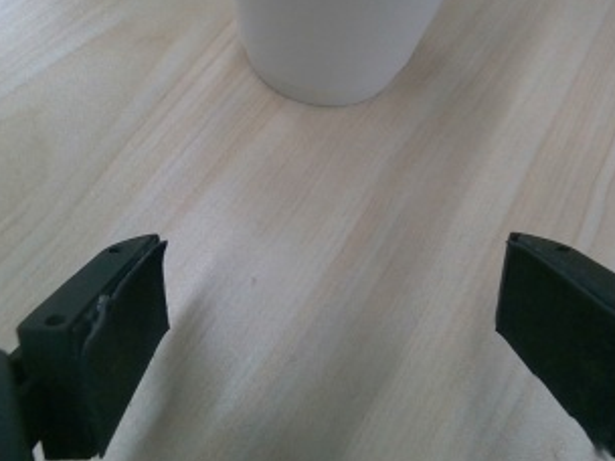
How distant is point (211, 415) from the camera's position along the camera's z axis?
0.114m

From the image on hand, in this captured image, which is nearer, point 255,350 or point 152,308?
point 152,308

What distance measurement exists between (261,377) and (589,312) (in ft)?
0.260

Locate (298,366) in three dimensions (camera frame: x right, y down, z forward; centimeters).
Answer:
(-0.3, 3.8, 12.1)

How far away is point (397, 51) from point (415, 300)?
7.7 cm

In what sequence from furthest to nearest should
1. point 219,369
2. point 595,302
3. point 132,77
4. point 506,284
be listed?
point 132,77 > point 219,369 > point 506,284 > point 595,302

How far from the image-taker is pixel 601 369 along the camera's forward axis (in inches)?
2.80

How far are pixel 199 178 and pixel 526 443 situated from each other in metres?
0.122

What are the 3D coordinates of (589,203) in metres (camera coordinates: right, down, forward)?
(0.096, -0.009, 0.153)

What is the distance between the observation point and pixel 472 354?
12.9 centimetres

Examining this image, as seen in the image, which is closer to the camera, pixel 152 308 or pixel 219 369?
pixel 152 308

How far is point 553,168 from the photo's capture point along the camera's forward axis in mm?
156

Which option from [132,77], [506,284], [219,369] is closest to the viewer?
[506,284]

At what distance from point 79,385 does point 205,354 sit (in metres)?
0.059

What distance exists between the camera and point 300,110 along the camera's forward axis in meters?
0.154

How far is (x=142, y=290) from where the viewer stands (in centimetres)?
8.2

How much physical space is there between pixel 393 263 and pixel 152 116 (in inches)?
3.68

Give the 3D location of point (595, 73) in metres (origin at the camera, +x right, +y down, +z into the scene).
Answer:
(0.113, -0.062, 0.176)

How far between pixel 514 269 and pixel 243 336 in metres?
0.071

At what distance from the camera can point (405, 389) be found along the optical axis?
123 mm

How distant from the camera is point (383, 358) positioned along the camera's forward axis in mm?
125

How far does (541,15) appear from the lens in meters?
0.186

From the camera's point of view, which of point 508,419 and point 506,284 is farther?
point 508,419
